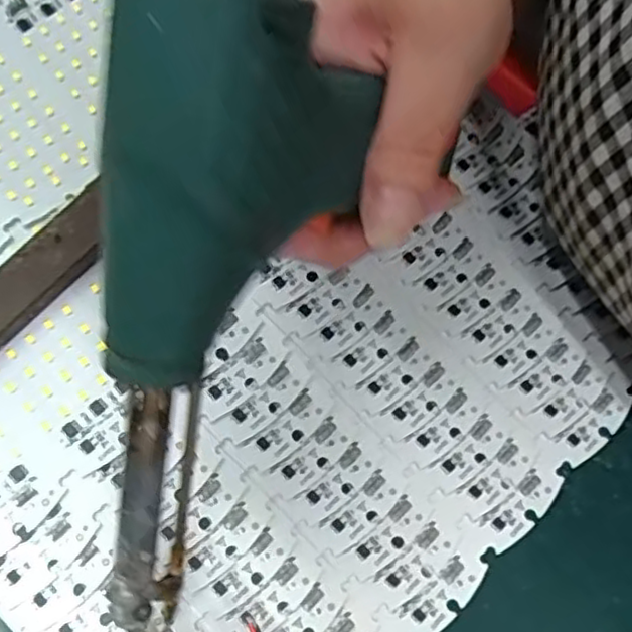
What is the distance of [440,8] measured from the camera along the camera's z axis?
20.8 centimetres

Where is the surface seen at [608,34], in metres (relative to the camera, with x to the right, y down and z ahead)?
(0.089, -0.082, 0.252)

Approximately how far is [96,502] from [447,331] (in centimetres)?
16.0

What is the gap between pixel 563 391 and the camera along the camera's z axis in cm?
30.7

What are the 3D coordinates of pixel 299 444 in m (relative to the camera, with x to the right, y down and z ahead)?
(-0.007, 0.052, 0.270)

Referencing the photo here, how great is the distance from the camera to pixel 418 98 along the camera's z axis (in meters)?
0.207

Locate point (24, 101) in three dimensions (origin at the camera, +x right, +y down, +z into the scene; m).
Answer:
(-0.121, -0.084, 0.300)

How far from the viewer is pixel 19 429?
243 millimetres

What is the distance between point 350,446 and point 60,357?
0.385 feet

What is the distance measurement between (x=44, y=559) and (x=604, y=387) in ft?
0.787

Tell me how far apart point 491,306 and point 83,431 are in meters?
0.178

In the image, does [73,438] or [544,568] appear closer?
[73,438]

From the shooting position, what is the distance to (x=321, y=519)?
0.858 ft

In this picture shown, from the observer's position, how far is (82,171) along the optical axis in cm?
29.3

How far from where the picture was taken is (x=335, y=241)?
0.230 metres

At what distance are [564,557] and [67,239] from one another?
0.230m

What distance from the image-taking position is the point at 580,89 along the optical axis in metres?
0.265

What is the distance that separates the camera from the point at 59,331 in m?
0.263

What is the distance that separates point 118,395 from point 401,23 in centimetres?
14.9
